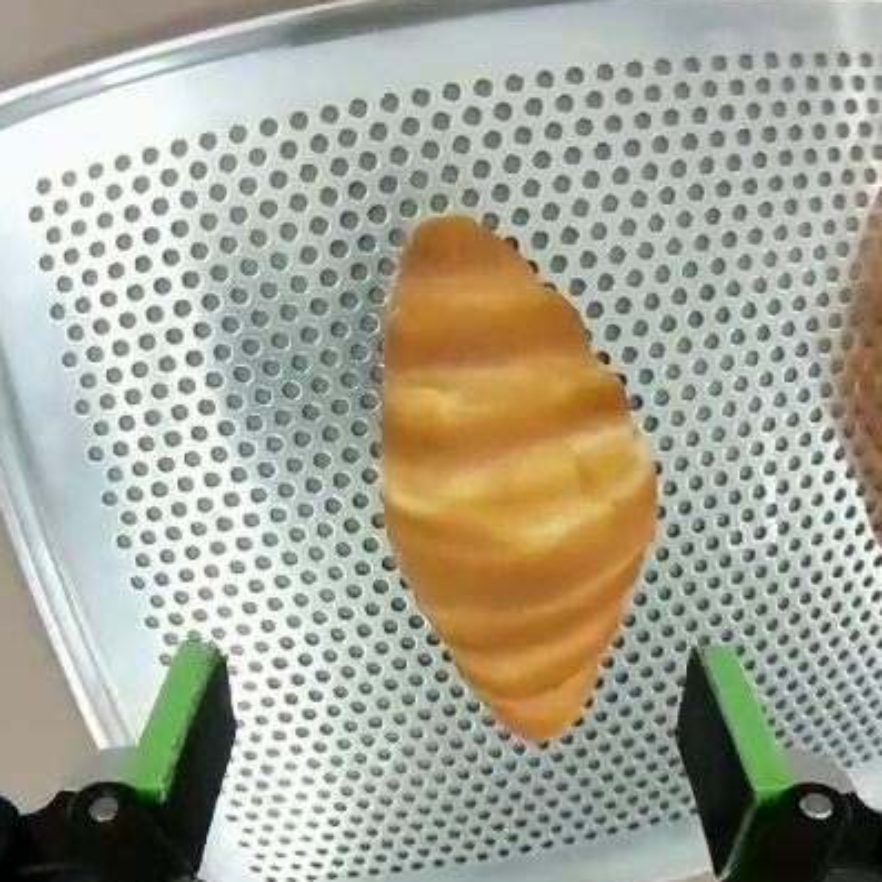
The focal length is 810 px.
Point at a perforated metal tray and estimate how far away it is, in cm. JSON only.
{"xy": [167, 223], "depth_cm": 20.1}
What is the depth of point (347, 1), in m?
0.18
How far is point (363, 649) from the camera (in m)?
0.24
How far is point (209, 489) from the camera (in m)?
0.22
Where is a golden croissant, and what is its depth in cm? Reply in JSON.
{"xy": [516, 463], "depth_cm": 18.1}
